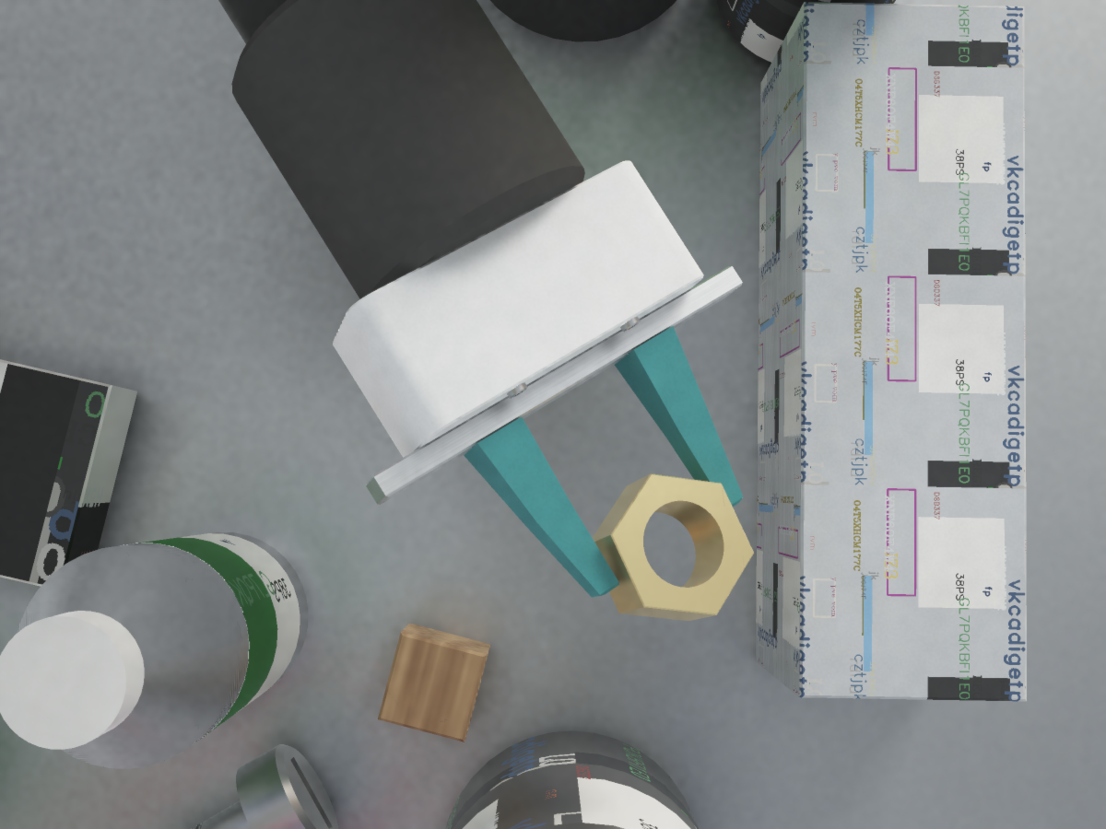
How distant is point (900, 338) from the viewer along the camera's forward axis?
36.2 cm

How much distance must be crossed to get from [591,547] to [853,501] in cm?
9.8

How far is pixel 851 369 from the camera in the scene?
1.187ft

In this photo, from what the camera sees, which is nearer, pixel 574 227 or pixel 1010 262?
pixel 574 227

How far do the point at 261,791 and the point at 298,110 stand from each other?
0.218 metres

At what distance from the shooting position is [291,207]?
17.33 inches

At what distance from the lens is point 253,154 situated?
0.441 meters

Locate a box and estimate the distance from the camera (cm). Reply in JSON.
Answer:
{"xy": [893, 355], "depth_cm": 36.2}

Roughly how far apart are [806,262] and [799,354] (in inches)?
1.05

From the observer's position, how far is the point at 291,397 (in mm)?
436

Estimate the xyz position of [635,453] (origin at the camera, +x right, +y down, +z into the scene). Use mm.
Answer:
(29, 14, 436)

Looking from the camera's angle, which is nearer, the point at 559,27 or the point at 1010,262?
the point at 1010,262

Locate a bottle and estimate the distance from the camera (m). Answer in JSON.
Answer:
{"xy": [151, 647], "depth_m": 0.306}

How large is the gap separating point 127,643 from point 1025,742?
0.300 metres

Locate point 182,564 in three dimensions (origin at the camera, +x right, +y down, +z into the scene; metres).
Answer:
(-0.097, 0.039, 0.331)

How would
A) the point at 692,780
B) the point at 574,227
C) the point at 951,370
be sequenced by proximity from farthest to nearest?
the point at 692,780, the point at 951,370, the point at 574,227

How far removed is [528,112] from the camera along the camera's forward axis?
0.294m

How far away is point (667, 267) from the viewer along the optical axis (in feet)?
1.006

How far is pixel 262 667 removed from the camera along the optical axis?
366 millimetres
